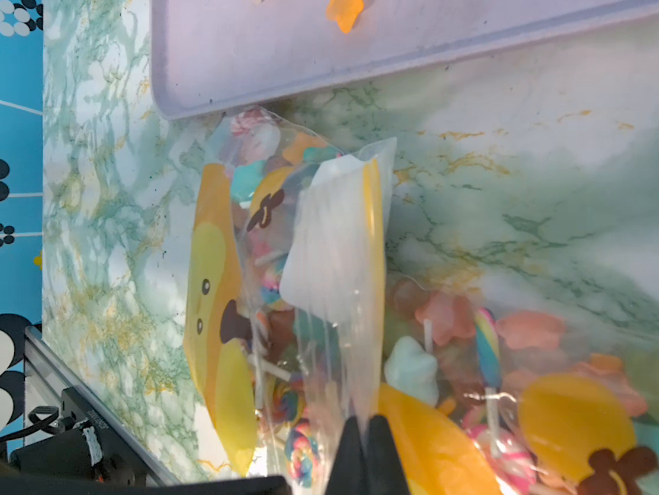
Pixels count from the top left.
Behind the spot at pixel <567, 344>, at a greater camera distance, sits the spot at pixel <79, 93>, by 31.5 cm.
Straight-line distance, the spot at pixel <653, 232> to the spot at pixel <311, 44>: 16.6 cm.
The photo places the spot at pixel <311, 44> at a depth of 19.9 cm.
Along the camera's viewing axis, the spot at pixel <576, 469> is 11.1 cm out.
